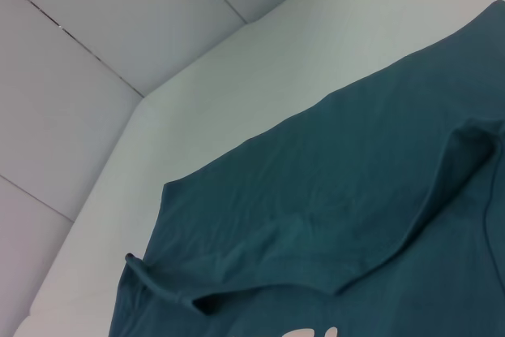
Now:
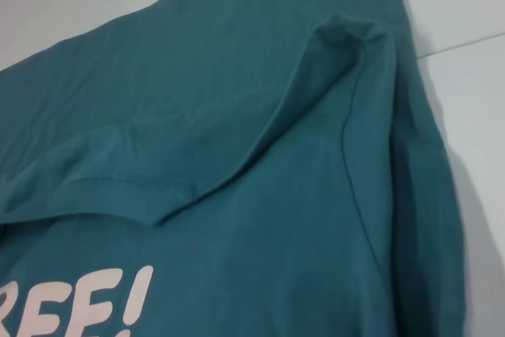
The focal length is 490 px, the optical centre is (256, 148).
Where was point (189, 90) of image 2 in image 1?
[352, 179]
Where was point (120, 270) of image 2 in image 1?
[312, 330]
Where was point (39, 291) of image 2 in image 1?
out of view
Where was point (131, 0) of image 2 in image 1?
[298, 101]
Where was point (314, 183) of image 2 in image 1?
[464, 260]
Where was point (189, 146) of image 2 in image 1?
[356, 228]
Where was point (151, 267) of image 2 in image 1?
[335, 328]
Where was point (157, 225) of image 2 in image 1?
[337, 294]
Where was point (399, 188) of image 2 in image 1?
out of view
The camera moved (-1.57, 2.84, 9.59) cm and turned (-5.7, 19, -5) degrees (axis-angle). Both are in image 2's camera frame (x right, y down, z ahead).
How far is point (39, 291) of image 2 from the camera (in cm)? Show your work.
In image 1: out of view, so can't triangulate
Estimated depth ≈ 33.1 cm
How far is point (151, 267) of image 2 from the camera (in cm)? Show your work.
In image 1: (335, 328)
Lens distortion: small
Corrected for the turn = (335, 328) rotated by (5.7, -19, 5) degrees = (158, 274)
Shift in x = 158 − 151 = 7 px, too small to triangulate
Estimated depth ≈ 29.9 cm
